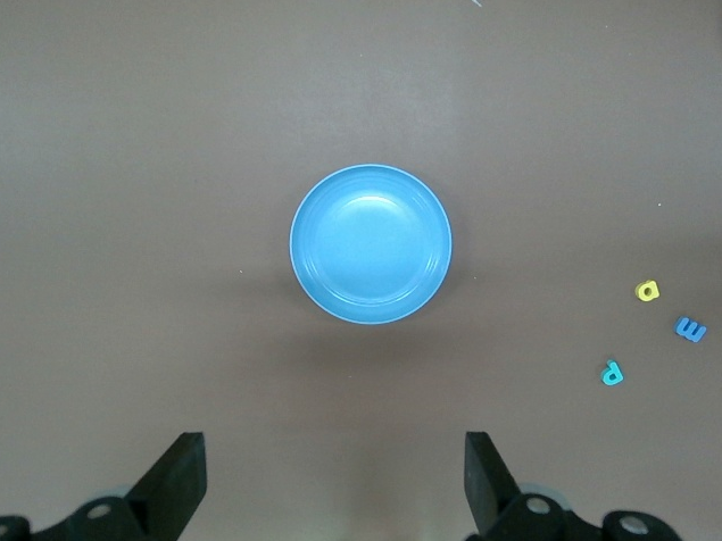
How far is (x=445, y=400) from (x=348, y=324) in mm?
171

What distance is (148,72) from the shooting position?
0.527m

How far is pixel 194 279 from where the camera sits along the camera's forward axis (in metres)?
0.574

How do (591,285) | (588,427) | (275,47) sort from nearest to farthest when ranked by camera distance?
(275,47) < (591,285) < (588,427)

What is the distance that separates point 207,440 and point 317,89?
0.494m

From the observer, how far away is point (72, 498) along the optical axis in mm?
637

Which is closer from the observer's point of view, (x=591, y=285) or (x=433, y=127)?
(x=433, y=127)

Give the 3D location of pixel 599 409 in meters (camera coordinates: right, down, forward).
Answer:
(0.332, 0.194, 0.604)

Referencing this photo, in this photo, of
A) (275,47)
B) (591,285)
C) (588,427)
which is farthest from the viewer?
(588,427)

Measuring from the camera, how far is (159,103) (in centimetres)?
53.3

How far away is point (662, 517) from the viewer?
634mm

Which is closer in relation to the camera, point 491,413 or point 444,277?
point 444,277

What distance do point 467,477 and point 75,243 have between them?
58.9 cm

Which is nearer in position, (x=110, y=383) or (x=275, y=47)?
(x=275, y=47)

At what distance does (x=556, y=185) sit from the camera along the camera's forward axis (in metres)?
0.547

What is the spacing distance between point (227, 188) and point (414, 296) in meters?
0.270

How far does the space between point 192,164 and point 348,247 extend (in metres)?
0.218

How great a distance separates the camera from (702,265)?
22.19 inches

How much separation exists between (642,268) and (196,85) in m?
0.606

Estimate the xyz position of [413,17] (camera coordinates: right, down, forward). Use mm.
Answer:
(61, -295, 512)

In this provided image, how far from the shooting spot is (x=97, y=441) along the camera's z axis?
62.0cm

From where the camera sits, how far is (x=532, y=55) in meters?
0.518

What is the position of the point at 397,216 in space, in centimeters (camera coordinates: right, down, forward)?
(4.5, -6.7, 54.9)
